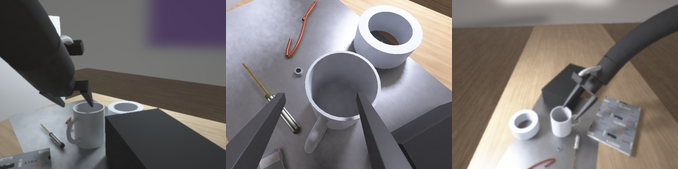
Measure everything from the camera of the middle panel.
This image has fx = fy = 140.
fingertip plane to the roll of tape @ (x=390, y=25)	19 centimetres
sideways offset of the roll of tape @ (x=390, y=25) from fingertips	13 centimetres right
